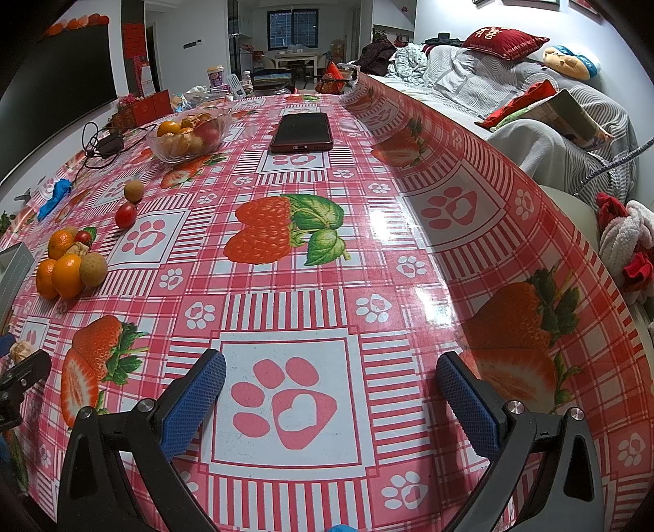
point (370, 442) camera depth: 0.09 m
point (273, 135) z distance from camera: 0.31 m
point (330, 84) camera depth: 1.83 m
nearest pick (point (182, 424), point (405, 113)): Point (182, 424)
point (528, 304) distance from lens: 0.10 m
